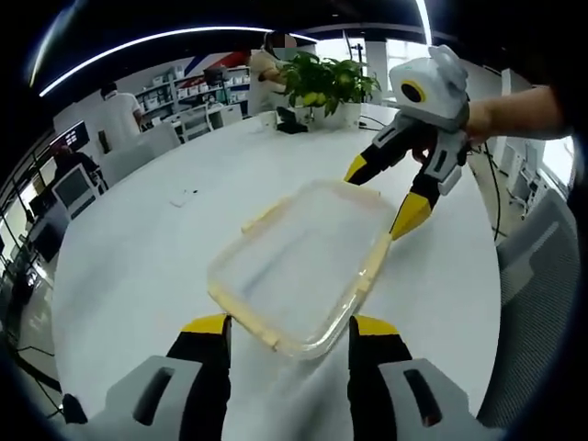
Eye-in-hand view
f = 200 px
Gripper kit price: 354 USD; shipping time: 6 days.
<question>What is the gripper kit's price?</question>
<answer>354 USD</answer>
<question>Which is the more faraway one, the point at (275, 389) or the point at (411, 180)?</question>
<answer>The point at (411, 180).</answer>
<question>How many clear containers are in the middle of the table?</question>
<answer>There is one clear container.</answer>
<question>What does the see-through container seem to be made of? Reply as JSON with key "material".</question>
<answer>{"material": "plastic"}</answer>
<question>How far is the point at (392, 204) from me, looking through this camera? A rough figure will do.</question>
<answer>About 29 cm.</answer>
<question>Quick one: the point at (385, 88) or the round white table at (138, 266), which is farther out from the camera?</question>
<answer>The point at (385, 88).</answer>
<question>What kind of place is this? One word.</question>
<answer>Office</answer>
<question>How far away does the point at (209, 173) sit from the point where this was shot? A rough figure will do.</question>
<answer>About 45 cm.</answer>
